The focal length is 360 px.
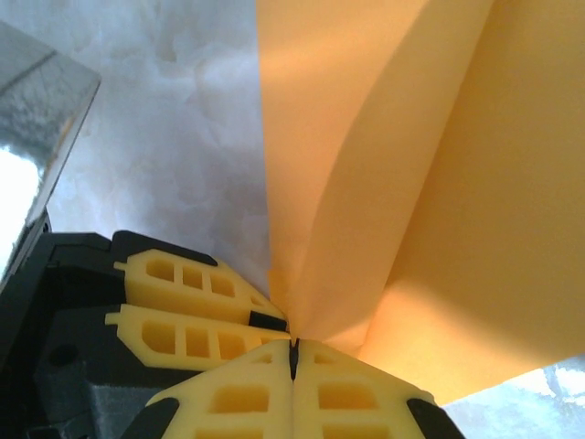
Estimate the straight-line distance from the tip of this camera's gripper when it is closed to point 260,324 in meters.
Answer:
0.043

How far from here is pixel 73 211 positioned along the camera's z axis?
0.235m

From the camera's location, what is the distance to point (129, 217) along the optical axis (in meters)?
0.195

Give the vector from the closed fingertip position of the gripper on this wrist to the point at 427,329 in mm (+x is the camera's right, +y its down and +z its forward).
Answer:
(40, -3, 14)

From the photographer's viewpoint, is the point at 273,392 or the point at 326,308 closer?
the point at 273,392

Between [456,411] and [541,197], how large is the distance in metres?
0.068

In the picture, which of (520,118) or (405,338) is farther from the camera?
(405,338)

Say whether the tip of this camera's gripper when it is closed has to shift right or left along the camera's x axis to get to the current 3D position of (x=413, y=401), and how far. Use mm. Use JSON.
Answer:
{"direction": "right", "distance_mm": 21}

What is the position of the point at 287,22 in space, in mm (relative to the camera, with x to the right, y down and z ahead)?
(-2, -65, 115)

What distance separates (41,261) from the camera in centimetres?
10.3

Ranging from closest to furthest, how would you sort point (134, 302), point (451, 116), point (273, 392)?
point (273, 392) → point (451, 116) → point (134, 302)

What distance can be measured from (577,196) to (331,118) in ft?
0.221

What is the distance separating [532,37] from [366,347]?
9.8 cm

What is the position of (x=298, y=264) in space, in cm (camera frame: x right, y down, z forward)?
(0.2, 1.5, 13.2)

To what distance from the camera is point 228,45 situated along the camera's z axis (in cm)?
13.1

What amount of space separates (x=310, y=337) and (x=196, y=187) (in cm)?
7.9

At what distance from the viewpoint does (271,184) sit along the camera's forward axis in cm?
13.2

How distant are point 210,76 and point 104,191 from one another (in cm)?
10.8

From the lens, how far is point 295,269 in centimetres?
13.3

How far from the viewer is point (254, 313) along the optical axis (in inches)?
5.18

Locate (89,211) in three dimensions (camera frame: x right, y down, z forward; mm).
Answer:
(-126, -7, 222)

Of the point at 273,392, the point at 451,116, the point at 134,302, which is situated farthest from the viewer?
the point at 134,302

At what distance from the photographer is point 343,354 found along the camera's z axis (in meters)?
0.081

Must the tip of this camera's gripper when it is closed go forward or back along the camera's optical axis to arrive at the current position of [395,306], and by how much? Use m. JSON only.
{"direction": "forward", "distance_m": 0.019}

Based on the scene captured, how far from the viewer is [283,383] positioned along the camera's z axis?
6.9cm

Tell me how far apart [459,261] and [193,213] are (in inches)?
4.40
